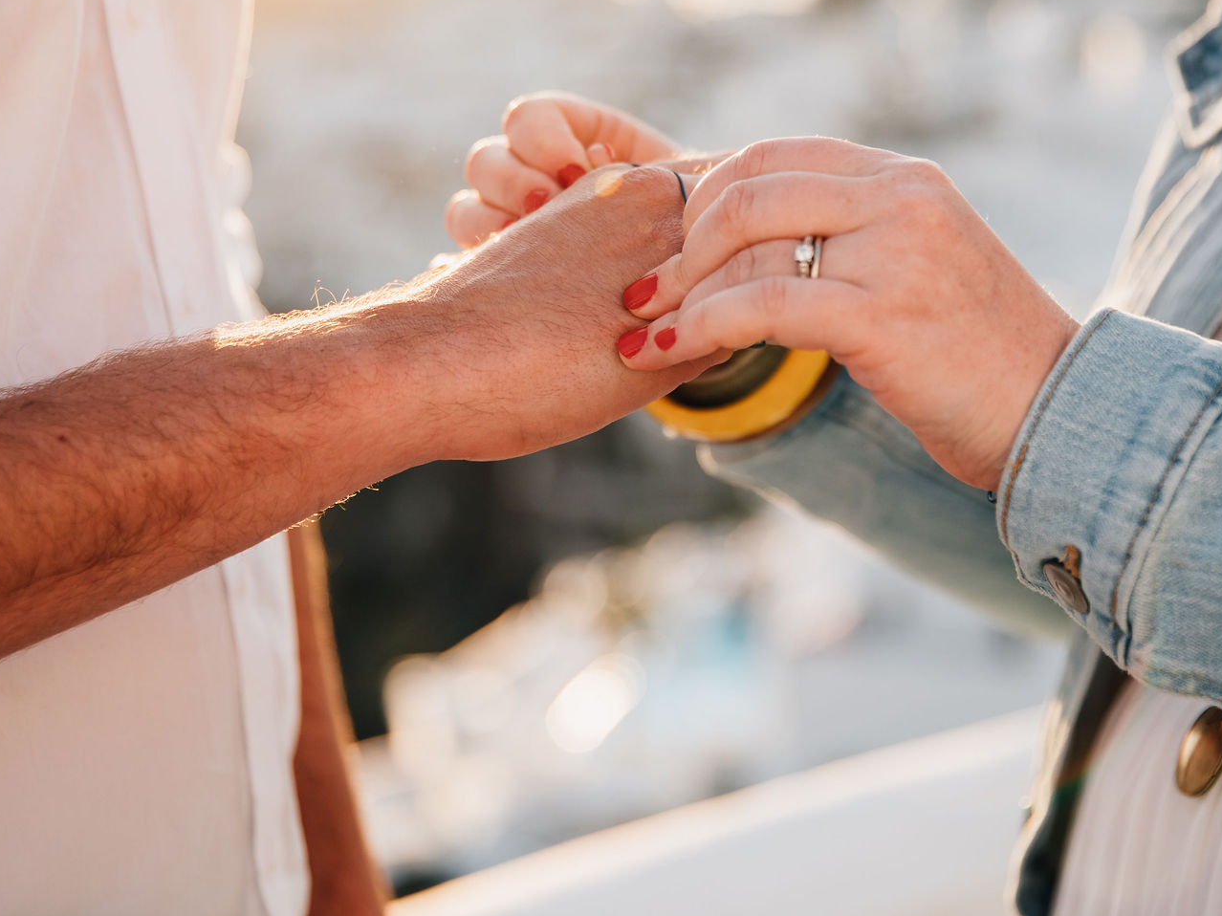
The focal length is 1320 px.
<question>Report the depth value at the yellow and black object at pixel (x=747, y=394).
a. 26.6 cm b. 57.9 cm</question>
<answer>b</answer>
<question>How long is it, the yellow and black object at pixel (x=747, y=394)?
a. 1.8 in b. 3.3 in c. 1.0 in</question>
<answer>b</answer>
